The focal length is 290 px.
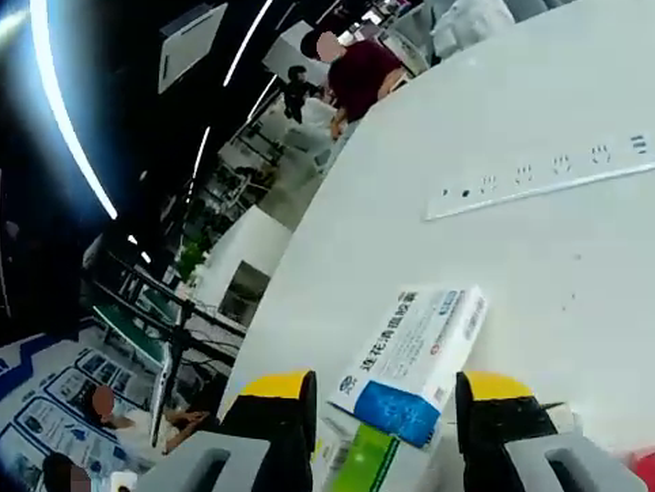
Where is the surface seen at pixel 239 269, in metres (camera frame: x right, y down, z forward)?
(-0.676, 0.178, 2.132)

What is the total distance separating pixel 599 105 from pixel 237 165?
5518 mm

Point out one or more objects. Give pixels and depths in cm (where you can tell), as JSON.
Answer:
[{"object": "white power strip", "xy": [552, 169], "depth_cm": 20.8}, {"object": "red pack", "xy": [646, 480]}, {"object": "white table", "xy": [627, 282], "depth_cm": 10.9}, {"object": "blue-and-white medicine box", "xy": [413, 345], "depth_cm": 18.7}]

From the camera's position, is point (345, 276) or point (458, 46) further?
point (458, 46)

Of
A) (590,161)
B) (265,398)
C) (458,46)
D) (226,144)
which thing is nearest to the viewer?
(265,398)

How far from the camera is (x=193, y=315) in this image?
1697 mm

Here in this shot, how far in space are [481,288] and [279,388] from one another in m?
0.195

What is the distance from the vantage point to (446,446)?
154 mm

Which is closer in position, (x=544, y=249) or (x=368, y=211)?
(x=544, y=249)

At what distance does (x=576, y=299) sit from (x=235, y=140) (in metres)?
5.614

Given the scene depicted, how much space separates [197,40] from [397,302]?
3.655 m

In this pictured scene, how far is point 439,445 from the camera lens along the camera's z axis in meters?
0.147

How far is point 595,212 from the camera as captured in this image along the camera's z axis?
0.497 feet

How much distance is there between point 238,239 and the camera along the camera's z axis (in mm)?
2032

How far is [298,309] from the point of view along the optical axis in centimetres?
49.4

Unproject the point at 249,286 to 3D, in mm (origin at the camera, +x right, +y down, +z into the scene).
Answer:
(-659, 328, 2329)

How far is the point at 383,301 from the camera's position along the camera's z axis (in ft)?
1.047

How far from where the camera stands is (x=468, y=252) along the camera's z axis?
25.3 centimetres
